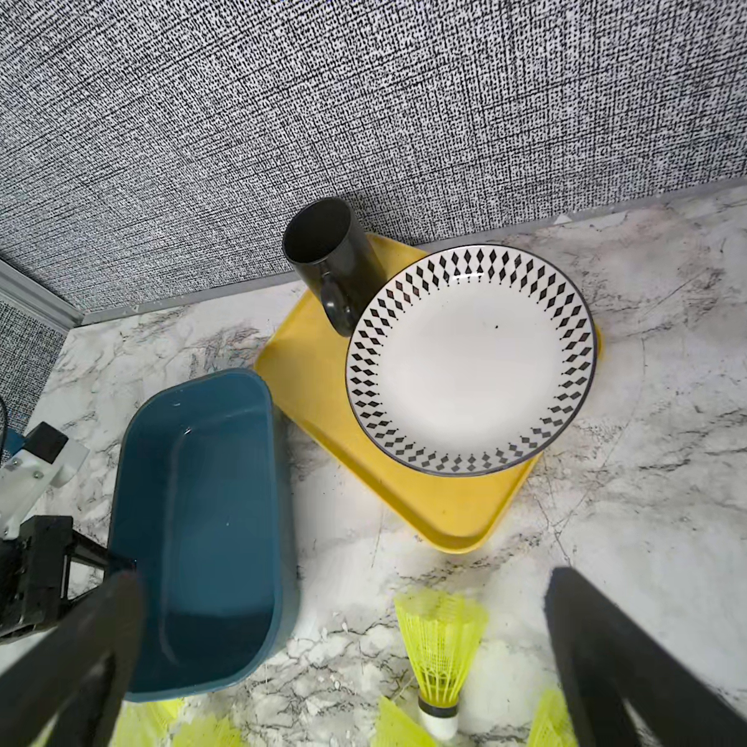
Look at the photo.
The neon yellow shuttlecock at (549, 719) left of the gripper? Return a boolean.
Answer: False
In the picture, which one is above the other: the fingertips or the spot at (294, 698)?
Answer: The fingertips appear above the spot at (294, 698) in the picture.
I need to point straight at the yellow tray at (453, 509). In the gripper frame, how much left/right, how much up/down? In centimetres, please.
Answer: The in-plane displacement from the gripper axis to the yellow tray at (453, 509) amounts to 9.0 centimetres right and 16.4 centimetres down.
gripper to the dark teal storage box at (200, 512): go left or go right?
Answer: My answer: left.
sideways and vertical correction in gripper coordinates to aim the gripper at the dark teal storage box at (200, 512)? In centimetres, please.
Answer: Move the gripper 14.8 centimetres left and 23.4 centimetres down.
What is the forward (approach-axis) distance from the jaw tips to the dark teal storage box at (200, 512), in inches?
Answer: Roughly 10.2 inches.
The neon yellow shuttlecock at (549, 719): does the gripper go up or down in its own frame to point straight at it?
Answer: Move the gripper down.
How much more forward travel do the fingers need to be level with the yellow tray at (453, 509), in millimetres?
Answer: The yellow tray at (453, 509): 194 millimetres.
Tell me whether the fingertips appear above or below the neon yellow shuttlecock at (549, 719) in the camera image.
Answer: The fingertips appear above the neon yellow shuttlecock at (549, 719) in the camera image.
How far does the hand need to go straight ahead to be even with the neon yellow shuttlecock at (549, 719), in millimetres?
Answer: Approx. 67 millimetres.
